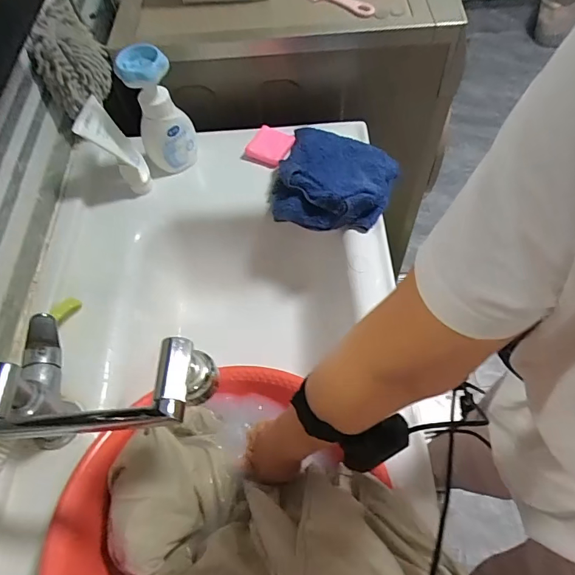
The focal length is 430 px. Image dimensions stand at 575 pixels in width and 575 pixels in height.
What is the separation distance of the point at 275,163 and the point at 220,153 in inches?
3.84

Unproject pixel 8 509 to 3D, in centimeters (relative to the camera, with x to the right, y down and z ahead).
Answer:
(-30.8, 24.6, 47.7)

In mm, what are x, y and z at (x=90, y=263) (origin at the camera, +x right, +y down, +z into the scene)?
(-310, -38, 677)

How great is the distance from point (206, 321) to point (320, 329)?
0.650ft

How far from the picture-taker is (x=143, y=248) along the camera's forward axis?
686mm

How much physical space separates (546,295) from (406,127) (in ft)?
2.316

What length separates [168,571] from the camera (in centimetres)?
48.1

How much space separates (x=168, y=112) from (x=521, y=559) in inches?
41.99

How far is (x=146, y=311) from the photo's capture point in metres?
0.719

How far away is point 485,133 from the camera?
1.728 metres

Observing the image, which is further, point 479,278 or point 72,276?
point 72,276

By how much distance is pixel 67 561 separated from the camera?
1.410 feet

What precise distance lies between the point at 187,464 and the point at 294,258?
1.125ft

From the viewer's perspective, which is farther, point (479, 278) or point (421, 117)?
point (421, 117)

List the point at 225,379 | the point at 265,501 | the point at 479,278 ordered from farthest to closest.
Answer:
the point at 225,379, the point at 265,501, the point at 479,278

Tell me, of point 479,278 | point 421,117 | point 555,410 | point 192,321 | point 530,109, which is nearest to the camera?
point 530,109

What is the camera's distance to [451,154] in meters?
1.759

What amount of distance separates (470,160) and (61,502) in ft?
5.877

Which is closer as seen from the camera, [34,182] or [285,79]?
[34,182]

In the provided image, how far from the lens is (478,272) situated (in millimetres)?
235

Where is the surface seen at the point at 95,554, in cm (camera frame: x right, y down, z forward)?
(-20.9, 28.9, 46.8)

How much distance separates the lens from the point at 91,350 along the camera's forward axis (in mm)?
703

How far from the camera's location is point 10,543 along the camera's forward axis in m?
0.460
